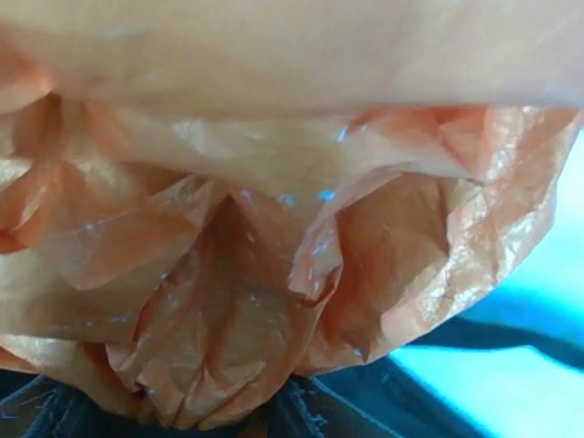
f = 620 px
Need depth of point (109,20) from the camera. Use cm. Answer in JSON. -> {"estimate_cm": 6.2}
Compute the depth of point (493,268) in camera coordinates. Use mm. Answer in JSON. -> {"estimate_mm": 106}
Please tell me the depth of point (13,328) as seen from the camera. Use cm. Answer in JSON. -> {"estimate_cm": 8.7}
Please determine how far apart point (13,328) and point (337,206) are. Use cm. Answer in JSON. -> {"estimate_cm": 5.1}
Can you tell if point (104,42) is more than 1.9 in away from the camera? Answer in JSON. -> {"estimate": true}
